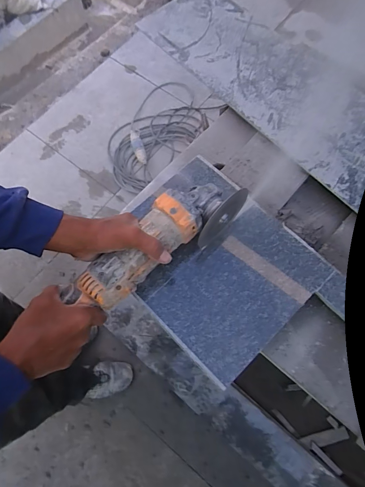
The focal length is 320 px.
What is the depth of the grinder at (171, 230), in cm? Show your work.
Endpoints: (63, 301), (247, 190)
Actual size ≈ 31.5 cm
Apparent size = √((247 - 63)² + (301 - 190)²) = 215 px
Depth = focal length × actual size / apparent size = 320 × 31.5 / 215 = 46.9 cm
